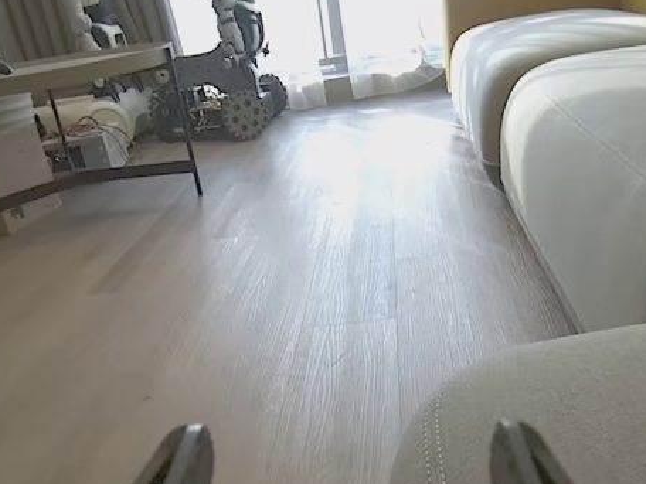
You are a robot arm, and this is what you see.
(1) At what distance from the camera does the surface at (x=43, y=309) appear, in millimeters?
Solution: 1561 millimeters
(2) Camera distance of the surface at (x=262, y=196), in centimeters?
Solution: 214.6 centimeters
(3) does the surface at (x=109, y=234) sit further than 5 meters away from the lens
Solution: nope
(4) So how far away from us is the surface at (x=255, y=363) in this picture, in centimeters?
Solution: 116.2 centimeters
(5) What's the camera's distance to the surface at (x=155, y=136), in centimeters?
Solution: 335.5 centimeters
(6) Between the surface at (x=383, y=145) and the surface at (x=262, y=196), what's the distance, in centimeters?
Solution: 57.1 centimeters
